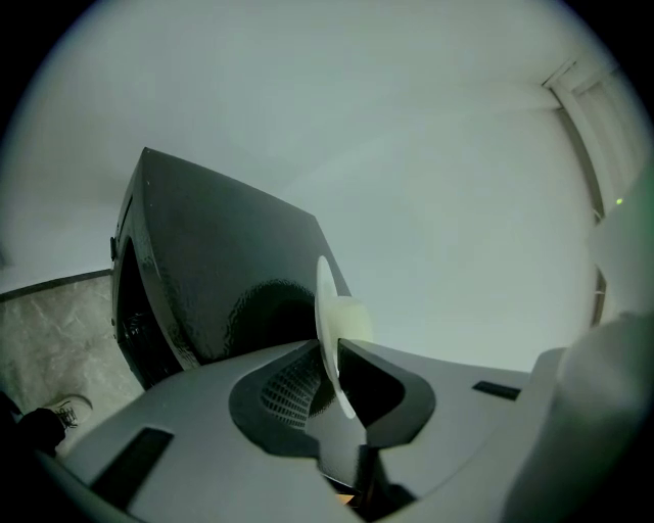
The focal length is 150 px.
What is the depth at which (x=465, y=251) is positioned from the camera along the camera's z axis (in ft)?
1.49

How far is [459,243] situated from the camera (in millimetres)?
453

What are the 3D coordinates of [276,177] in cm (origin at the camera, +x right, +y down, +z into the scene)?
(-18.4, -30.6, 48.8)

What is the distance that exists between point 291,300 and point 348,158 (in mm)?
511

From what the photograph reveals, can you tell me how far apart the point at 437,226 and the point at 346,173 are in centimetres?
35.9

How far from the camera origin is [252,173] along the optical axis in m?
0.49

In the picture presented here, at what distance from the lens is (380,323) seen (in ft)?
1.77

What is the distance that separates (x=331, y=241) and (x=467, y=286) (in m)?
0.55

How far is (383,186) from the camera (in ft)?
1.52

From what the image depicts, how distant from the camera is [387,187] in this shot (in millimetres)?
461

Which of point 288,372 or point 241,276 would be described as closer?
point 288,372

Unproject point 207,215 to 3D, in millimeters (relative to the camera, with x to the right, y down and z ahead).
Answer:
(-77, -31, 81)

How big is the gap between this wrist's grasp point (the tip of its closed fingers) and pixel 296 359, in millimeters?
43

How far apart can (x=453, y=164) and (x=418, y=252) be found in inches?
13.80

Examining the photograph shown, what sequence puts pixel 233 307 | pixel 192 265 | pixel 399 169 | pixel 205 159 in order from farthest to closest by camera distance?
pixel 399 169 → pixel 205 159 → pixel 233 307 → pixel 192 265

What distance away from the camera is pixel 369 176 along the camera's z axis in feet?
1.51

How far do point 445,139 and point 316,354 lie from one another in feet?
2.38

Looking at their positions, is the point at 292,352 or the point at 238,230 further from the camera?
the point at 238,230

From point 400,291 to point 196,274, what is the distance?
56.7 cm

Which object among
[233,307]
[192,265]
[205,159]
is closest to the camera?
[192,265]

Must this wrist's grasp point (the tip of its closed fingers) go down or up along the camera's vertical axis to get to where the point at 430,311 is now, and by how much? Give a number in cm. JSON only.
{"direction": "down", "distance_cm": 13.0}

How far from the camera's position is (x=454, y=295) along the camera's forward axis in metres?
0.49

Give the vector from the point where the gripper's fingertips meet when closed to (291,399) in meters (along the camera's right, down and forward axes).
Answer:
(-0.028, 0.022, -0.042)

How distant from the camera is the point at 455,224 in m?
0.44

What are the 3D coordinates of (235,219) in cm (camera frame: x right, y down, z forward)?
(-7.0, -3.4, 10.3)

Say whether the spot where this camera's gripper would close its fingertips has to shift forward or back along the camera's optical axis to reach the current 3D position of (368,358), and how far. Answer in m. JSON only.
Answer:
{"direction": "back", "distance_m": 0.036}
